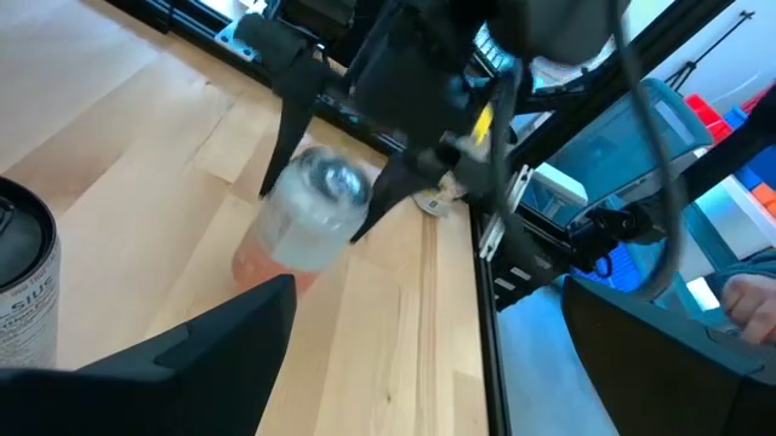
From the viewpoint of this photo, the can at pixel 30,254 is 5.3 inches away.
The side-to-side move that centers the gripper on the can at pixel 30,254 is 5.4 inches left.
